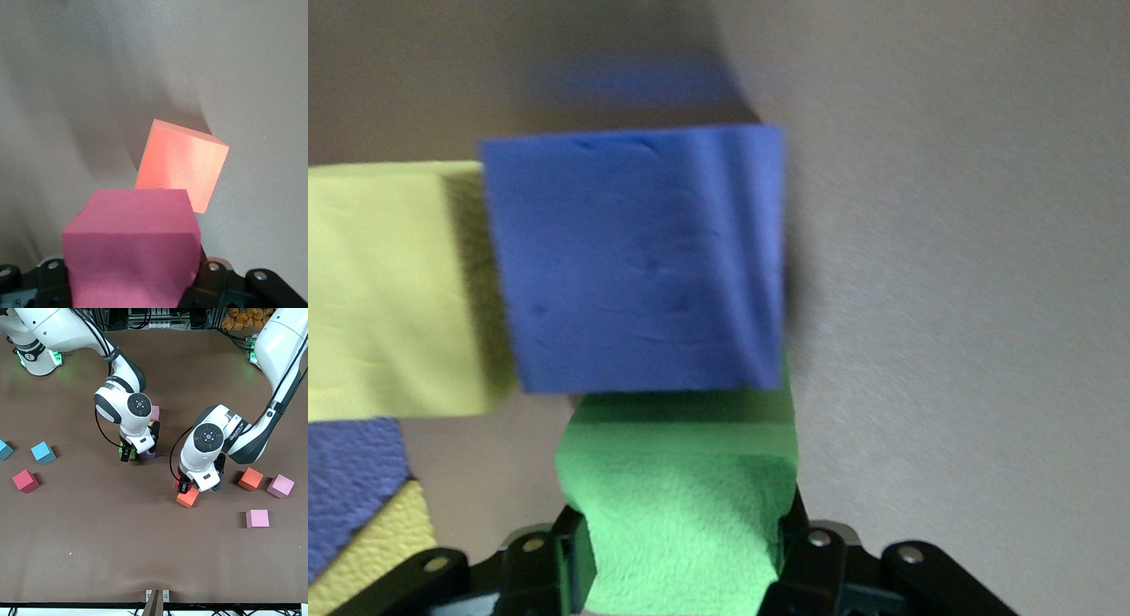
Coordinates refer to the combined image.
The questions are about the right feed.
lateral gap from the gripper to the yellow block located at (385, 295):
left by 7cm
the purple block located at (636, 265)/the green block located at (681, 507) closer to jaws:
the green block
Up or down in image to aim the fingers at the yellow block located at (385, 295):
up
